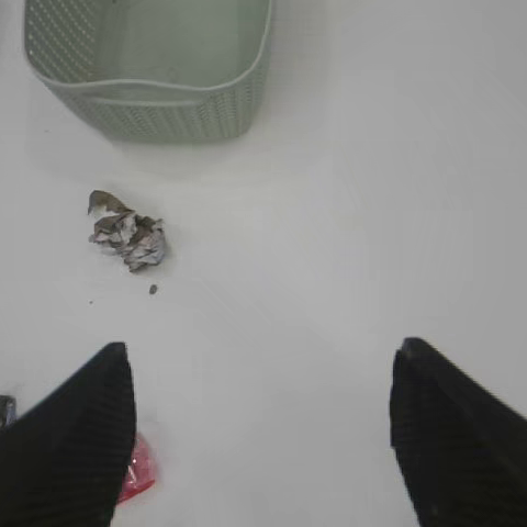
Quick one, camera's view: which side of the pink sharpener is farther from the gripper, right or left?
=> left
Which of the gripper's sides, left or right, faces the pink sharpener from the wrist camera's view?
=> left
